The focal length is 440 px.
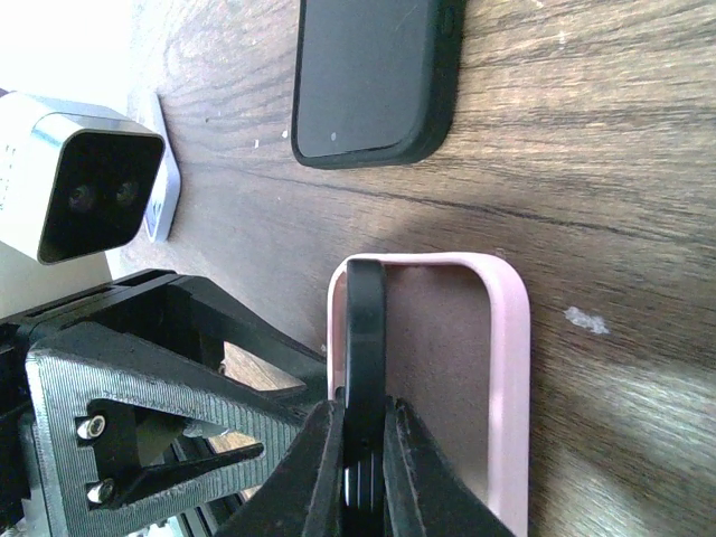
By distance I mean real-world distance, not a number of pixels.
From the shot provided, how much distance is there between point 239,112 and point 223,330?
5.68 inches

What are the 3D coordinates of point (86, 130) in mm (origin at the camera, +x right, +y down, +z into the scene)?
(-72, -37, 115)

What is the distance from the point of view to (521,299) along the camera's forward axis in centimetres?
9.8

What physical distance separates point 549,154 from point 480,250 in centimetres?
2.9

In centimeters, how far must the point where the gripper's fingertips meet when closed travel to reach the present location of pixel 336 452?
2.6

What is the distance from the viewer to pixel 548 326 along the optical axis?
10.0cm

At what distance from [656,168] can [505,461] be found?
0.065m

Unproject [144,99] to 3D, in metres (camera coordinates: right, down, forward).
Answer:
(-0.233, -0.188, 0.479)

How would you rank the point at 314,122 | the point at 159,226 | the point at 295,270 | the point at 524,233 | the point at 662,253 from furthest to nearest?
the point at 159,226 → the point at 295,270 → the point at 314,122 → the point at 524,233 → the point at 662,253

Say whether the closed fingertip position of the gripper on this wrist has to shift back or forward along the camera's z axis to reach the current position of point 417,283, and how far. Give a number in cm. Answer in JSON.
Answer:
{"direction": "forward", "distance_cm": 2.8}

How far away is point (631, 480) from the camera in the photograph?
85 millimetres

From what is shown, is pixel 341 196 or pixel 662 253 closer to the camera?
pixel 662 253

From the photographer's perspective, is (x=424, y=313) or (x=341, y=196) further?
(x=341, y=196)

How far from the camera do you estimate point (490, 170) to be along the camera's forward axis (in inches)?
4.44

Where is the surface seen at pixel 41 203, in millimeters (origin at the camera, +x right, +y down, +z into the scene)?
(-85, -18, 116)

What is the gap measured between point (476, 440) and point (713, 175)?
7.7cm

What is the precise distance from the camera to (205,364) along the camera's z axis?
175 millimetres

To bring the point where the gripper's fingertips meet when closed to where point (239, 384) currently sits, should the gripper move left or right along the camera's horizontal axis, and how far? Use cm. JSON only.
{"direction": "left", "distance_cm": 3.6}

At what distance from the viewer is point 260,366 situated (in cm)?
22.7

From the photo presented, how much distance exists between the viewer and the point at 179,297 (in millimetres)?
170

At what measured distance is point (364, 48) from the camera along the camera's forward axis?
0.137 m

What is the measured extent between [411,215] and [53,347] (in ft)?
0.352

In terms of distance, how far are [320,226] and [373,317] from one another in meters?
0.099

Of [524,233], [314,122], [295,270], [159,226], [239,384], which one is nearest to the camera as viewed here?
[524,233]

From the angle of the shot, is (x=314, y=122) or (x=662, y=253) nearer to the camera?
(x=662, y=253)

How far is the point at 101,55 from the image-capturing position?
0.598 m

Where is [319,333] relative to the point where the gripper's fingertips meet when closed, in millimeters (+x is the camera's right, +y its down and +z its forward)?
(-17, -7, 85)
